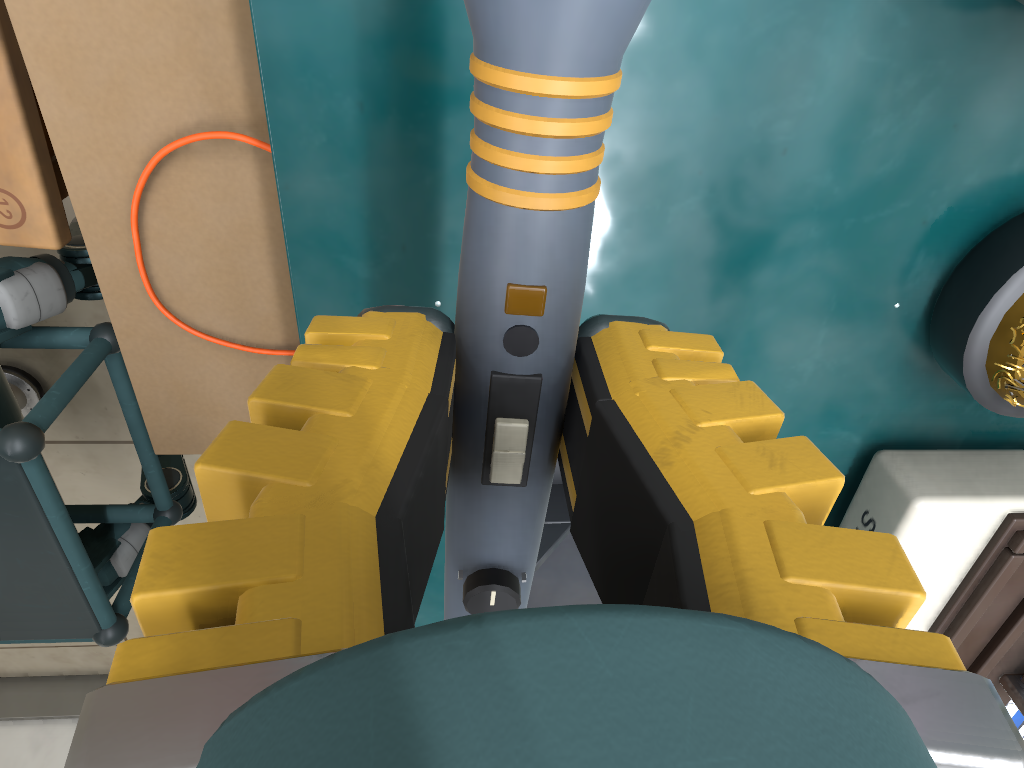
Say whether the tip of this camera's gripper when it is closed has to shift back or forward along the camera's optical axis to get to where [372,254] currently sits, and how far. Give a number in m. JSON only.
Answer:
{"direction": "forward", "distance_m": 0.090}

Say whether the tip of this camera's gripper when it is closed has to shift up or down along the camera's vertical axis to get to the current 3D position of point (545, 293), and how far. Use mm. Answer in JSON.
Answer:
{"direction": "up", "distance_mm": 20}

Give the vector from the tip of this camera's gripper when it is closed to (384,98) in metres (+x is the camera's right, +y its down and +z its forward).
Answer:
(-0.035, -0.085, 0.064)

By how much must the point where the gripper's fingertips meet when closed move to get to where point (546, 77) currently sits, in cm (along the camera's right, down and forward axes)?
(0.4, -4.4, -3.7)

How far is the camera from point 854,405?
10.11 inches

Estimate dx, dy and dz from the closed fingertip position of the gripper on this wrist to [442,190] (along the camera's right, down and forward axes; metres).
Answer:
(-0.021, -0.064, 0.080)

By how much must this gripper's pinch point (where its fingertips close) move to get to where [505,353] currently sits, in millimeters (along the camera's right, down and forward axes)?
(-1, -11, -14)

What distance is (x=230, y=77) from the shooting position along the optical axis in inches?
18.64

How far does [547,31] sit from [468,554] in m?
0.10

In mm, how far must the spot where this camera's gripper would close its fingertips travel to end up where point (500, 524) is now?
23

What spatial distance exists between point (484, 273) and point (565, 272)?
1.2 cm

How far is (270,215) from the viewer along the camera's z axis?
533 mm

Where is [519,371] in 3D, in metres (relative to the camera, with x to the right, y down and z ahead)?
(0.001, -0.002, 0.106)

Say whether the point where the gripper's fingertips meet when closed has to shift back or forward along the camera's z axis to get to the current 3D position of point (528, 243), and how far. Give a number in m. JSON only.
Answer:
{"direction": "back", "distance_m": 0.024}

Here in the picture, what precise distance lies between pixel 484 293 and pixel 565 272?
13mm

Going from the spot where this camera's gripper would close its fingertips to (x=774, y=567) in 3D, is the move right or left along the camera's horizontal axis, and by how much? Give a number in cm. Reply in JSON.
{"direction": "right", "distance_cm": 2.9}

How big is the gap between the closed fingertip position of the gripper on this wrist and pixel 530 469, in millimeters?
10

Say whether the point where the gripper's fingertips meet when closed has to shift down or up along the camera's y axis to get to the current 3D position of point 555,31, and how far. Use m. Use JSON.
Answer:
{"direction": "up", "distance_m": 0.047}

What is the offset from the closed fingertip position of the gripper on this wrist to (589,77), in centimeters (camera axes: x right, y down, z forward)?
(1.0, -4.4, -3.6)

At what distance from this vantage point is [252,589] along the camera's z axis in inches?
2.56
